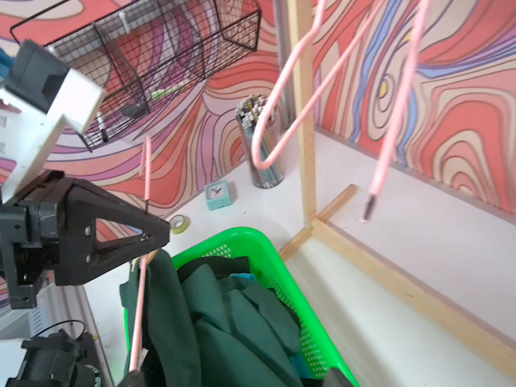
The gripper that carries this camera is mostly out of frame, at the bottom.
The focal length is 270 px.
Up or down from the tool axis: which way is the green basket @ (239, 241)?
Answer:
down
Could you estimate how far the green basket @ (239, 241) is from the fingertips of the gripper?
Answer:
16.2 inches
